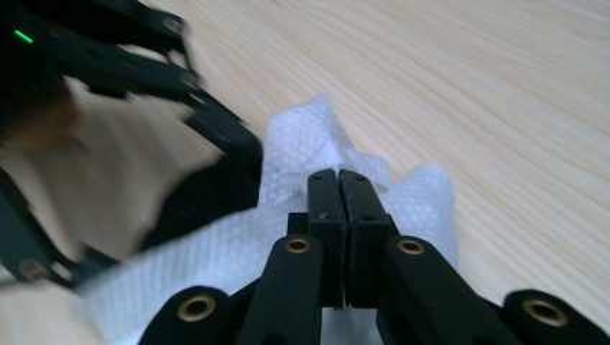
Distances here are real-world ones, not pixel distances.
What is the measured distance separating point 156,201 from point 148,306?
79 mm

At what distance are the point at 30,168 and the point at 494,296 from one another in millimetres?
250

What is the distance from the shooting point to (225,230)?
0.372 ft

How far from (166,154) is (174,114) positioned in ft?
0.10

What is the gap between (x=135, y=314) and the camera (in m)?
0.10

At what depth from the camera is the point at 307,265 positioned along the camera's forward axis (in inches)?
2.40

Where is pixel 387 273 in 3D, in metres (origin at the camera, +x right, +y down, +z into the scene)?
(0.017, 0.021, 0.064)

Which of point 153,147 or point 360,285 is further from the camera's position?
point 153,147

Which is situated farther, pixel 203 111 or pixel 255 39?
pixel 255 39

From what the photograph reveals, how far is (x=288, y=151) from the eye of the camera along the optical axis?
0.344ft

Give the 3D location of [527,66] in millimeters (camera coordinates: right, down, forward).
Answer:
(154, -73, 214)

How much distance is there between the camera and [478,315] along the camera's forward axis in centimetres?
4.8

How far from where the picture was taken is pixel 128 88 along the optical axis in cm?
12.3

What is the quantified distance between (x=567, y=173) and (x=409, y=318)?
171 millimetres

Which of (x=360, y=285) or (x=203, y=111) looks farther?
(x=203, y=111)

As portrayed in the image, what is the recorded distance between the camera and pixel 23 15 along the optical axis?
0.334 ft

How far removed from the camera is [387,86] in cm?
20.6

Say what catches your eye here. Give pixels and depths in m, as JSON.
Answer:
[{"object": "white wipe", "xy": [425, 200], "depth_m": 0.109}]
